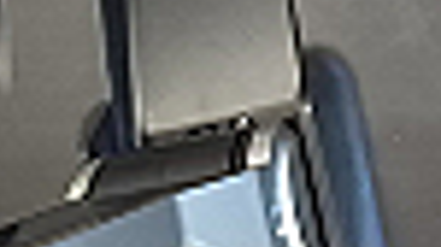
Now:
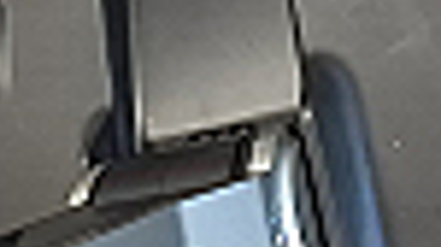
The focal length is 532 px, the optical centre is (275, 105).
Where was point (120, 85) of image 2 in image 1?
[120, 80]
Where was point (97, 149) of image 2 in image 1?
[96, 143]
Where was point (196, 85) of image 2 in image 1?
[196, 80]
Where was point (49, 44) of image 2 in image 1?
[49, 39]
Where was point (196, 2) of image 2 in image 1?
out of view
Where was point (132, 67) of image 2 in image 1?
[131, 63]
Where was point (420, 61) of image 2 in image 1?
[419, 56]
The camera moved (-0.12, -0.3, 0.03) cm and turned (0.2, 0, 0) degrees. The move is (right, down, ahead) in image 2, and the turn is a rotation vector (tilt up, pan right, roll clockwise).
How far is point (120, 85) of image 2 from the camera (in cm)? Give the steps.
Match in image 1: (120, 80)
Lens distortion: small
Corrected for the turn = (120, 80) rotated by (-0.2, 0, 0) degrees = (120, 82)
Disparity in y = 82 - 85 = -3 px, too small to triangulate
Depth ≈ 51.3 cm
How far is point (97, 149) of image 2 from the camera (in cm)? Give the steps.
Match in image 1: (96, 143)
Lens distortion: small
Corrected for the turn = (96, 143) rotated by (-0.2, 0, 0) degrees = (96, 145)
Disparity in y = 145 - 149 = -4 px, too small to triangulate
Depth ≈ 49.8 cm
